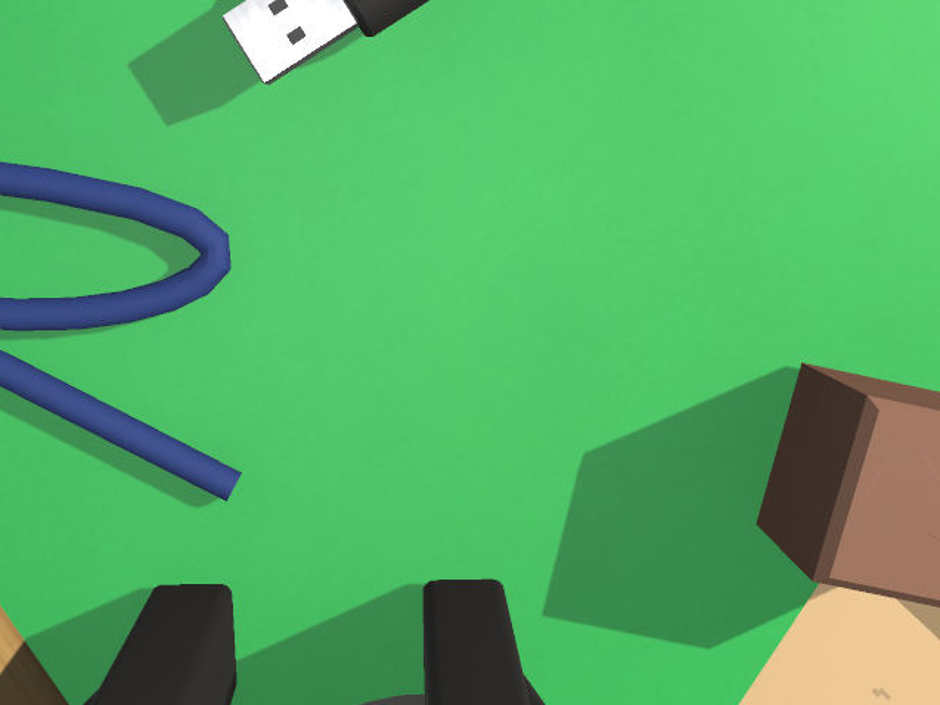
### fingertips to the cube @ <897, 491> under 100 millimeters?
Yes.

